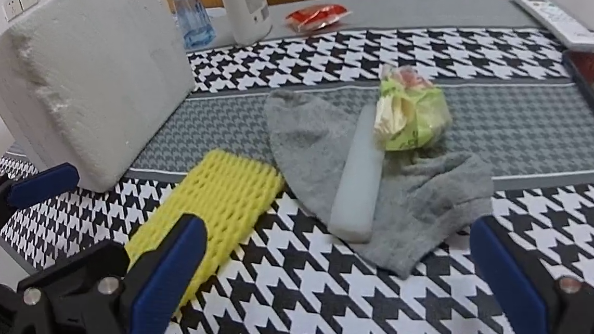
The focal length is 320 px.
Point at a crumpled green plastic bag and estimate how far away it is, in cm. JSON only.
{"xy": [410, 115], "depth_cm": 18.5}
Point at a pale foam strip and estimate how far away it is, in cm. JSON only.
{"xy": [358, 176], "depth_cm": 17.8}
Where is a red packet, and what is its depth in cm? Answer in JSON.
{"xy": [315, 15], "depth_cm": 37.8}
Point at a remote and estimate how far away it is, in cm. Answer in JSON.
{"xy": [556, 18], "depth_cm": 30.2}
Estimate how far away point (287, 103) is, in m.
0.237
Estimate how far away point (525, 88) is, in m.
0.237
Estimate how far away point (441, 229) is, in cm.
14.7
